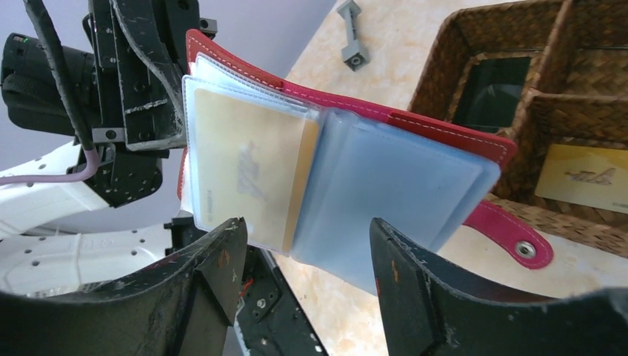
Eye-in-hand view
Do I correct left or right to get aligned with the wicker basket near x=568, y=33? Right.
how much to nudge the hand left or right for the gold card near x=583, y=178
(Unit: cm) Right by 25 centimeters.
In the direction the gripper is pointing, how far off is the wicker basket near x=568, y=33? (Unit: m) About 0.20 meters.
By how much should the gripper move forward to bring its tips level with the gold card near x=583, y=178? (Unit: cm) About 10 centimeters.
